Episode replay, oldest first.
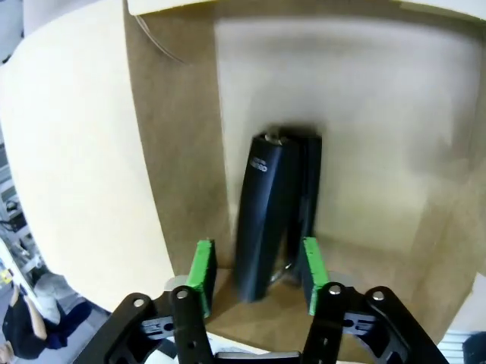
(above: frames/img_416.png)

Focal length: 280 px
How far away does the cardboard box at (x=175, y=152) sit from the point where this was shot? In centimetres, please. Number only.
16.1

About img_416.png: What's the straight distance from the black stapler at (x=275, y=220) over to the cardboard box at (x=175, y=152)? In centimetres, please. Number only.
8.1

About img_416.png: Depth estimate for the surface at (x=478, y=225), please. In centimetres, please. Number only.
11.4

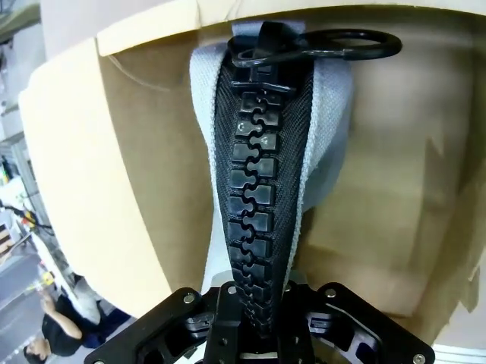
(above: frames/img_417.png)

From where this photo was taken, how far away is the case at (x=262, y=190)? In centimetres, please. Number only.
7.8

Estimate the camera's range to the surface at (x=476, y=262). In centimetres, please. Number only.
8.3

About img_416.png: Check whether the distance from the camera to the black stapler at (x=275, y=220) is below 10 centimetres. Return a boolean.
false

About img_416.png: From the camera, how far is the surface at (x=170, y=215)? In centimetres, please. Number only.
16.6

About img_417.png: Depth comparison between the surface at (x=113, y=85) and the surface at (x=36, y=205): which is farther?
surface at (x=36, y=205)

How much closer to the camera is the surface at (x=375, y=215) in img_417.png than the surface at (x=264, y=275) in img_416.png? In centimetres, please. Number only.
3.0

